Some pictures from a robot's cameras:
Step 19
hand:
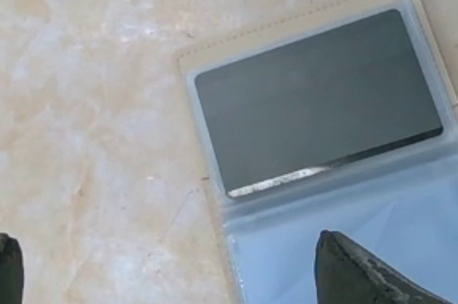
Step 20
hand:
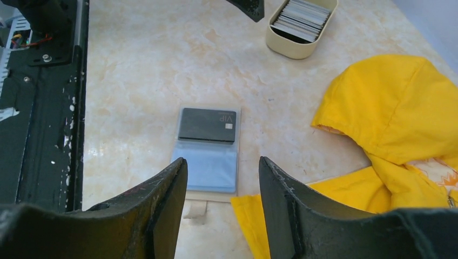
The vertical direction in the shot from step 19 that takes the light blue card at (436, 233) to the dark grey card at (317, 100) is up.
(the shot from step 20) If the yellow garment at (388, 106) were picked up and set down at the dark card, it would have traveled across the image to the left.
